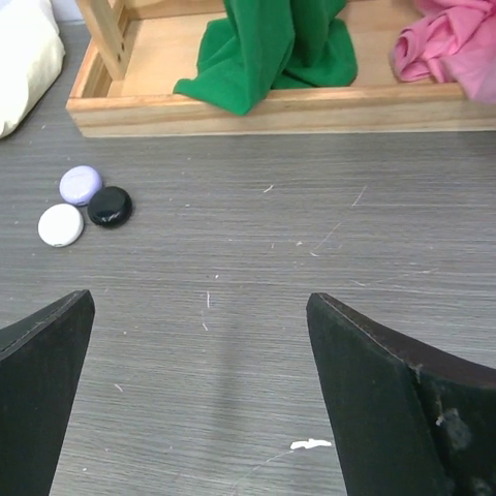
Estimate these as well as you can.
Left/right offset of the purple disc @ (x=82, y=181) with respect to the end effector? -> left by 13.5 centimetres
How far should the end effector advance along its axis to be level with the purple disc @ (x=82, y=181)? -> 27.0 centimetres
